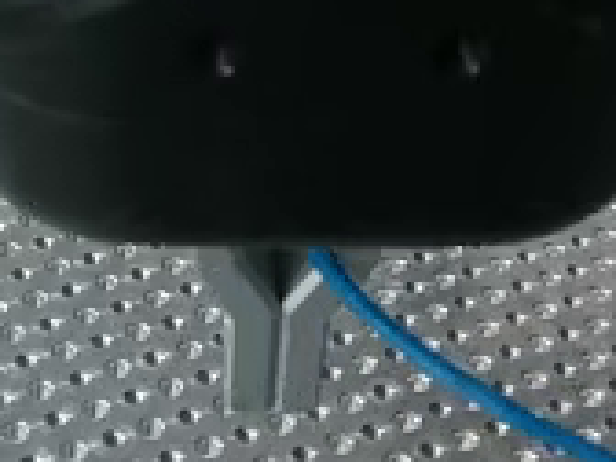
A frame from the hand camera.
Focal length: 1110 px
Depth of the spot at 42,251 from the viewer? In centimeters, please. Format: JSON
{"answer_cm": 42}
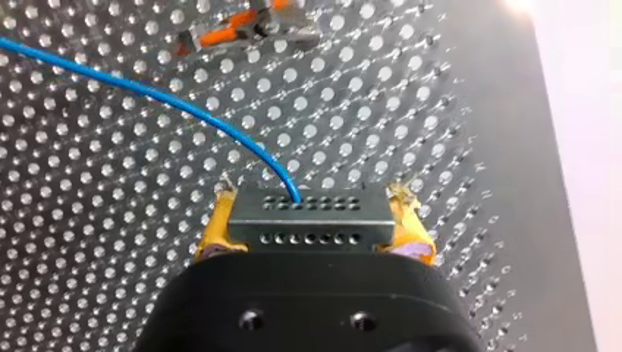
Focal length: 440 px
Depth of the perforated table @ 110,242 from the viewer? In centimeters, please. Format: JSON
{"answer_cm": 36}
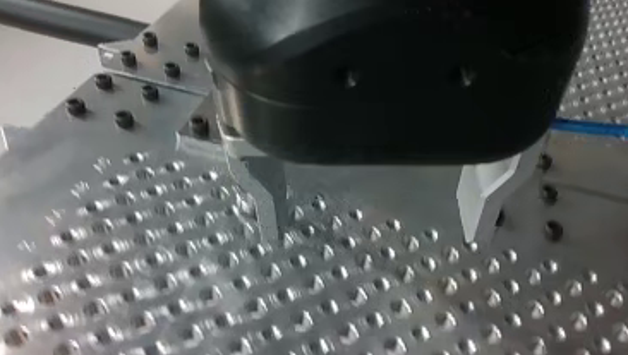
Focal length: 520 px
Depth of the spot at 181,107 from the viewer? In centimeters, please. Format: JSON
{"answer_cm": 33}
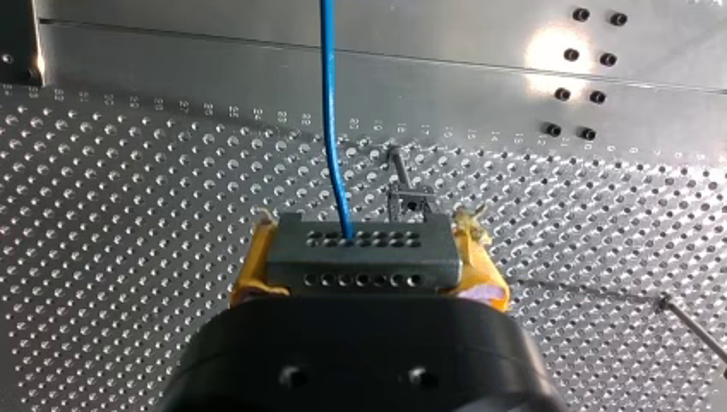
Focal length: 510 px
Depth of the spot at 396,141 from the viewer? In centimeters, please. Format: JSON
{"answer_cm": 44}
